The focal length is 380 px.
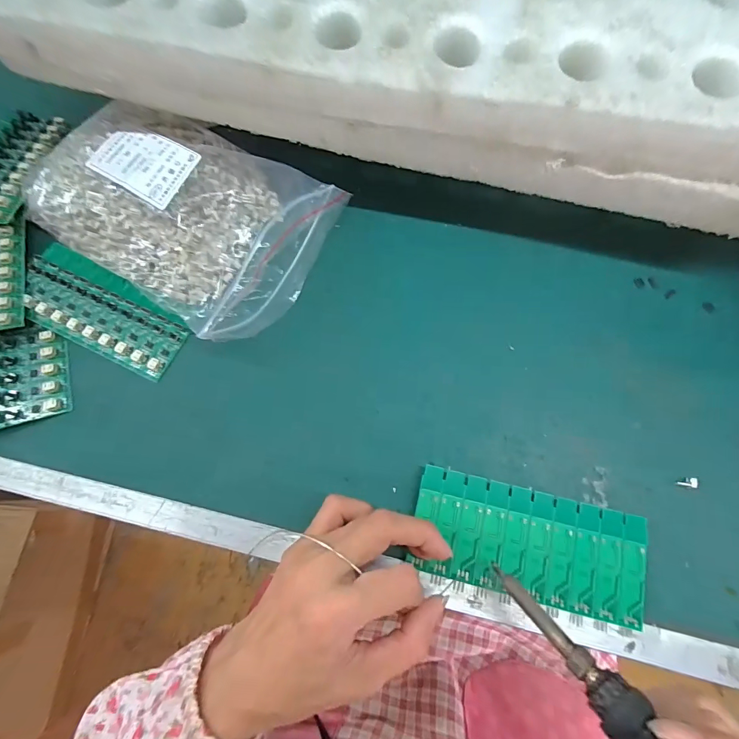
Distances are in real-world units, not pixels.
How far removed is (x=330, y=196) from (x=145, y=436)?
0.753 ft

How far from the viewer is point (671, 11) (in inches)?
8.36

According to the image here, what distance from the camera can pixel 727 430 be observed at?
0.864ft

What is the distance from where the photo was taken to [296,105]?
0.24 m

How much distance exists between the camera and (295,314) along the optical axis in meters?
0.29

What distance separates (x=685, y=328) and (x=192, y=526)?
0.38 m

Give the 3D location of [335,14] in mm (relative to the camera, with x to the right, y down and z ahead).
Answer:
(-20, -210, 227)

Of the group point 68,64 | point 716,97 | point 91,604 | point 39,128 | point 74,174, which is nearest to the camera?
point 716,97

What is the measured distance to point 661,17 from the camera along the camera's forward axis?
0.21 m

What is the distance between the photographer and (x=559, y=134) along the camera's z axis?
8.68 inches

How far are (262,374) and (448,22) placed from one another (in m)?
0.25

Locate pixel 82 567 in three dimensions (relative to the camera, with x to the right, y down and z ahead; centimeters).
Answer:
(-64.8, 44.8, 86.6)

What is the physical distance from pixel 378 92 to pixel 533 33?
0.09 meters

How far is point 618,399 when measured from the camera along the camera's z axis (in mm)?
272

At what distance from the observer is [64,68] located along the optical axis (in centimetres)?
26.3

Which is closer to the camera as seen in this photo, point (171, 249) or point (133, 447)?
point (133, 447)

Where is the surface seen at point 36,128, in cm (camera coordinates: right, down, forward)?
(-30.8, -22.3, 35.5)

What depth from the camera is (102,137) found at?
30.4cm

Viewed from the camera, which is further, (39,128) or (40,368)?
(39,128)

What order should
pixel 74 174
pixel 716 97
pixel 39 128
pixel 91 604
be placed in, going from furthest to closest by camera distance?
pixel 91 604 > pixel 39 128 > pixel 74 174 > pixel 716 97

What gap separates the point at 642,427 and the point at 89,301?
418 mm

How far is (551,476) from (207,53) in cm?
33.4

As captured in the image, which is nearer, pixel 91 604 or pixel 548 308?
pixel 548 308
